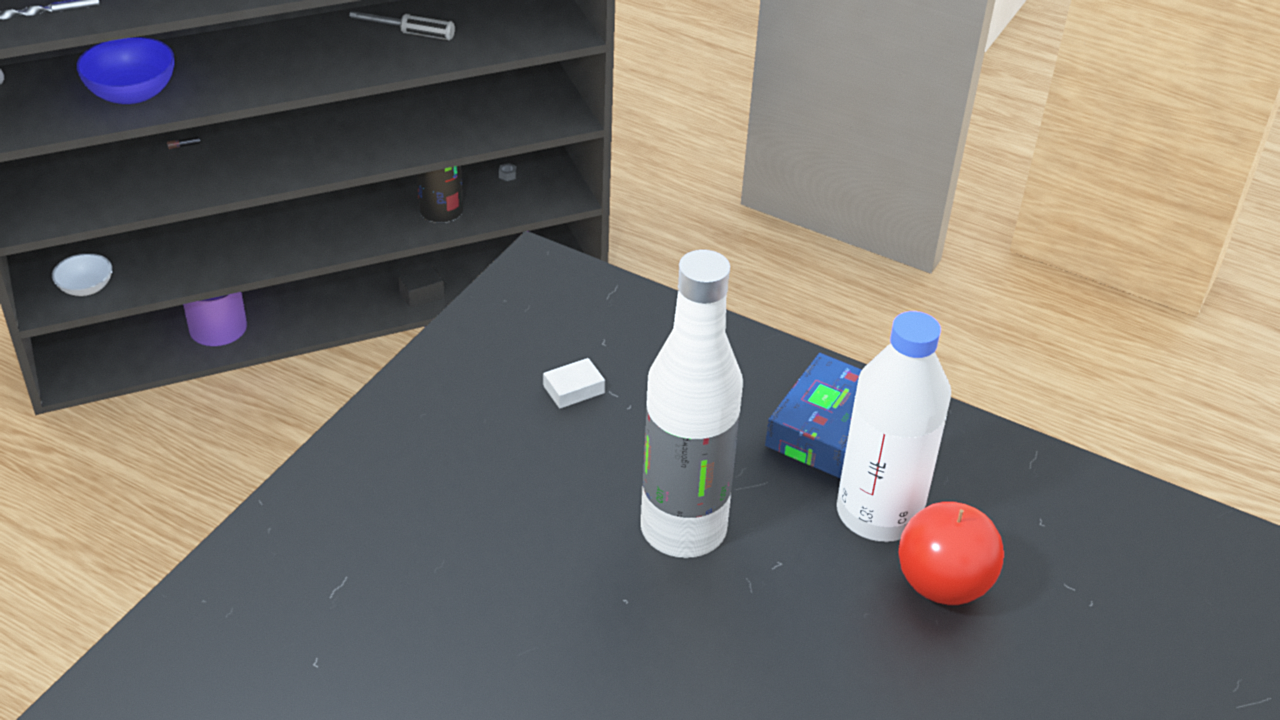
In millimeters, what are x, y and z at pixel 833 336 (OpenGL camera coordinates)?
(303, 37, -2476)

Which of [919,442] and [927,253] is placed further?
[927,253]

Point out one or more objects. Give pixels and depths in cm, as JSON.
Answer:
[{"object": "box", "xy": [817, 415], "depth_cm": 114.1}]

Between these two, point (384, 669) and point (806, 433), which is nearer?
point (384, 669)

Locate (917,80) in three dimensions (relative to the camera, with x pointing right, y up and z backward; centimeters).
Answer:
(41.9, 42.2, -239.0)

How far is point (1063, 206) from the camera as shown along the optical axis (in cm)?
254.1

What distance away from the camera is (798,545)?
3.566ft

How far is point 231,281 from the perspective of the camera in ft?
7.481

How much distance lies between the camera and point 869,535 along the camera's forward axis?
42.97 inches

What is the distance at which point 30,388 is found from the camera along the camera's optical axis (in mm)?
2253

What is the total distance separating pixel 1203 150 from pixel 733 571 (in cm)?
157.6

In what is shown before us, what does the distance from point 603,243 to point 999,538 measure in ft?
4.961

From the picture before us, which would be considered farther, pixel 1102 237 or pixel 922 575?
pixel 1102 237

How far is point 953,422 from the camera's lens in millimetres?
1181

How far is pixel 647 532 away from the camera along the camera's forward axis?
3.544 ft

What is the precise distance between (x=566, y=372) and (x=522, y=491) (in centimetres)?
11.3

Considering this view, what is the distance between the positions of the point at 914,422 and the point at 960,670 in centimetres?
16.2

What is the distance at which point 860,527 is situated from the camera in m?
1.091
